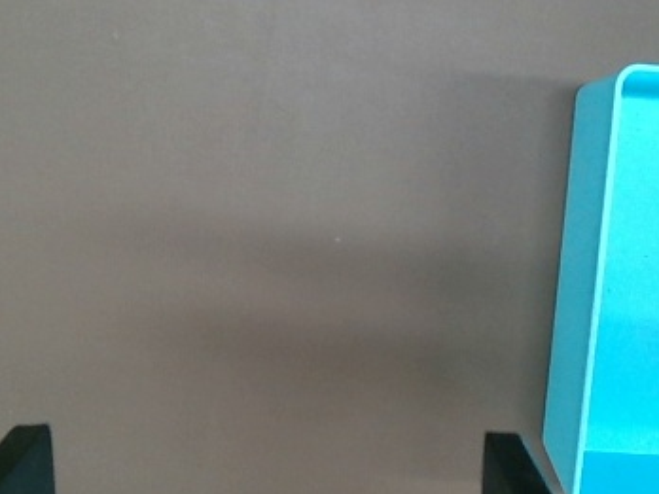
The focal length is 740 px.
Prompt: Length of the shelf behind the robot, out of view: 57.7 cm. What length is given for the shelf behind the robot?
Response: 57.7 cm

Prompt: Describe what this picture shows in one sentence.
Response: A bright blue open container sits partly in view on the right of a plain grey-brown surface, with two dark gripper fingers showing at the bottom edge.

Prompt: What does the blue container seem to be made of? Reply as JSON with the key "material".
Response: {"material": "plastic"}

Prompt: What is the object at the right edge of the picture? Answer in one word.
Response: Bin

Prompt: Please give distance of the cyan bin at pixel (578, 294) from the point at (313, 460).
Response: ~0.253 m

